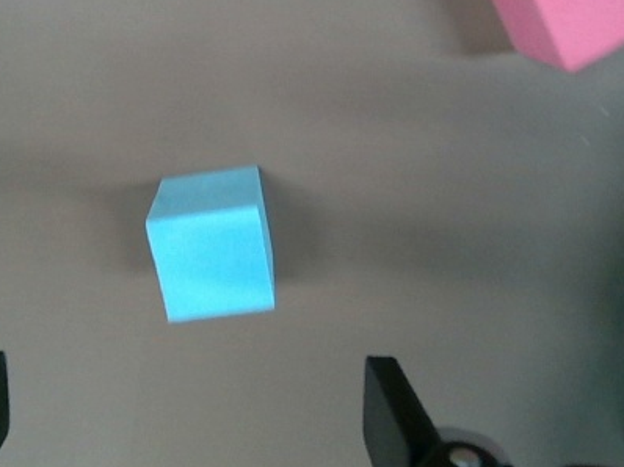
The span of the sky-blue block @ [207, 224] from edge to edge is 6.1 centimeters.
